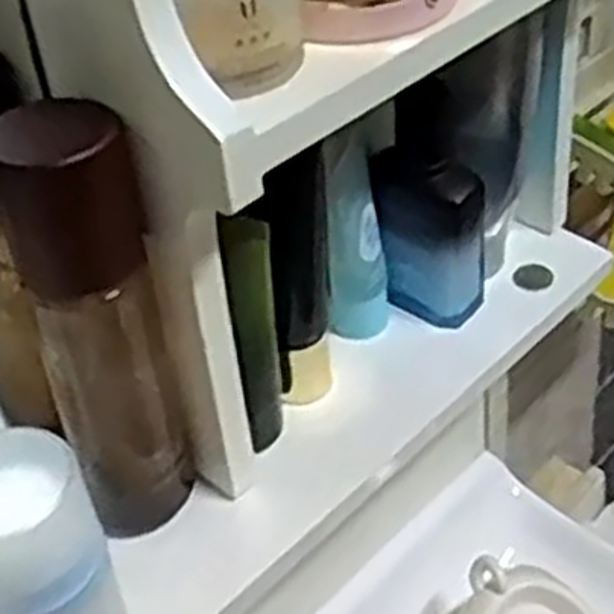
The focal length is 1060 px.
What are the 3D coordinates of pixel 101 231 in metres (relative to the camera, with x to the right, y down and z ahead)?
(-0.066, -0.025, 0.349)

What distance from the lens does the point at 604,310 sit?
60.6cm

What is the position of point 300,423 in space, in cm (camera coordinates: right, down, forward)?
(-0.2, 5.1, 47.4)

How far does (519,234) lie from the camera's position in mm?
553

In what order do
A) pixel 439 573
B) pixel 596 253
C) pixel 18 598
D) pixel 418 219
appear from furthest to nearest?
pixel 439 573 → pixel 596 253 → pixel 418 219 → pixel 18 598

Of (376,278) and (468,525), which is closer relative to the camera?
(376,278)

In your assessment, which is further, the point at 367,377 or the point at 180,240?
the point at 367,377

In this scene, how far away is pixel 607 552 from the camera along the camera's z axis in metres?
0.681

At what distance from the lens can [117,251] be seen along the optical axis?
0.361 m

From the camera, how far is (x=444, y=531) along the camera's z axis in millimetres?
705

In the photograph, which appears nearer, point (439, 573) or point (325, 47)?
point (325, 47)

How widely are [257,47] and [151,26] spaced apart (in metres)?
0.034

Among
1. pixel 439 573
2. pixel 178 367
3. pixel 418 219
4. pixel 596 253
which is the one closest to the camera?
pixel 178 367

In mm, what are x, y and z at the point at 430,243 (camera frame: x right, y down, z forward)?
(57, -29, 483)

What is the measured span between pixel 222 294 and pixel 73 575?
0.103 m

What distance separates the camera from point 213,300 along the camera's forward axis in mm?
380

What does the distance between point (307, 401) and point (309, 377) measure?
1.2 centimetres

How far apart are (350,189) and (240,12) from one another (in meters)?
0.156

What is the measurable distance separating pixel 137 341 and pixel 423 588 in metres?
0.377

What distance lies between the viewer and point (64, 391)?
39.1cm

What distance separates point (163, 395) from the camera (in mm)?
408

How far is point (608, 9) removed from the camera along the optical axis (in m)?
0.604

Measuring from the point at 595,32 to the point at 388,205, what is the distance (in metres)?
0.208
